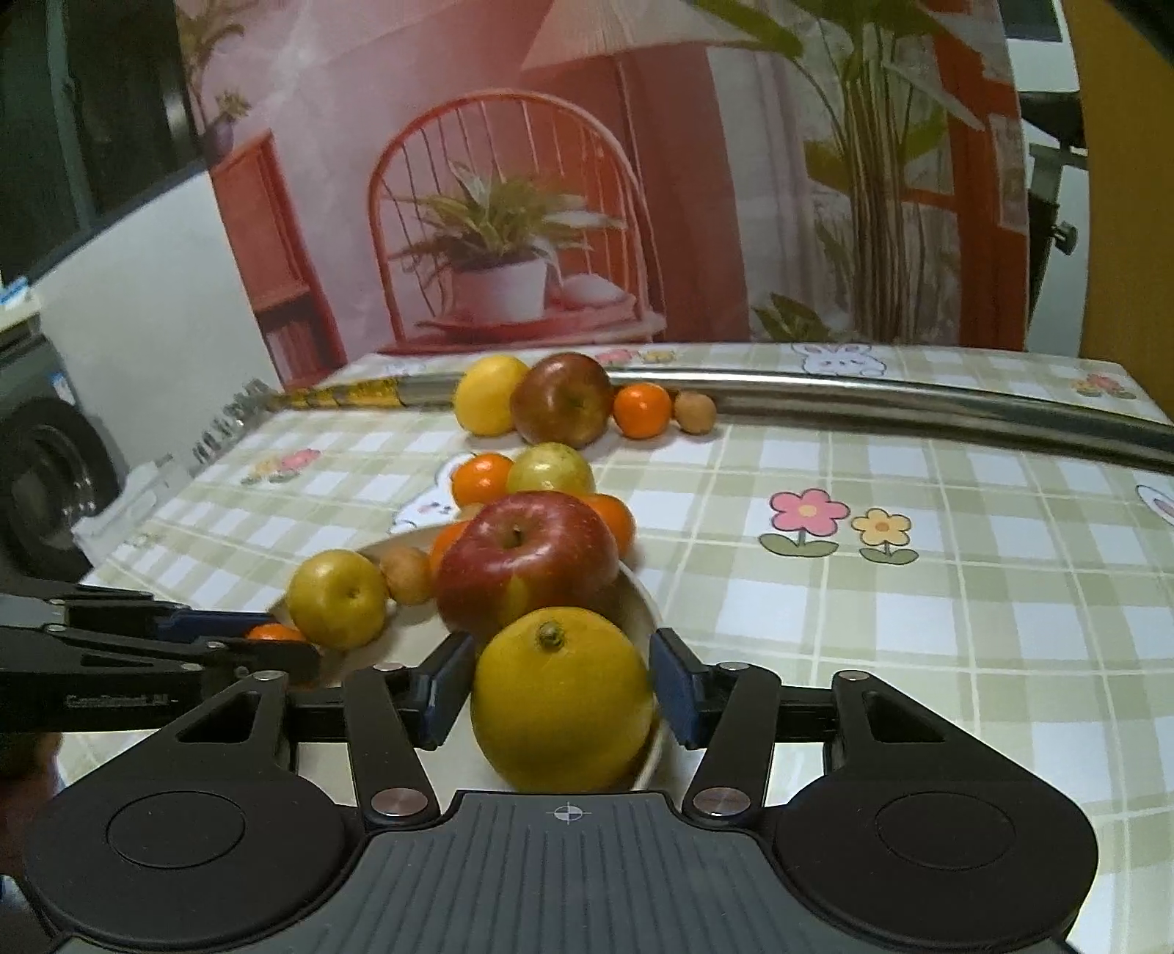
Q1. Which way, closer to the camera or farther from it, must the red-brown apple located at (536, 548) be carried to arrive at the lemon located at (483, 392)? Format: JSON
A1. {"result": "farther"}

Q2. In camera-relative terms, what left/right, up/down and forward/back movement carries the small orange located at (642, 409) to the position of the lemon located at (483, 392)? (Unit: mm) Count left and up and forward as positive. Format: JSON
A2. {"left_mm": 104, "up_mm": 18, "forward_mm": 33}

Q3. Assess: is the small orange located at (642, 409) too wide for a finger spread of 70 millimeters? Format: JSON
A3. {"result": false}

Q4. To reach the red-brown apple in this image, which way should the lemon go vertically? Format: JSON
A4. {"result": "down"}

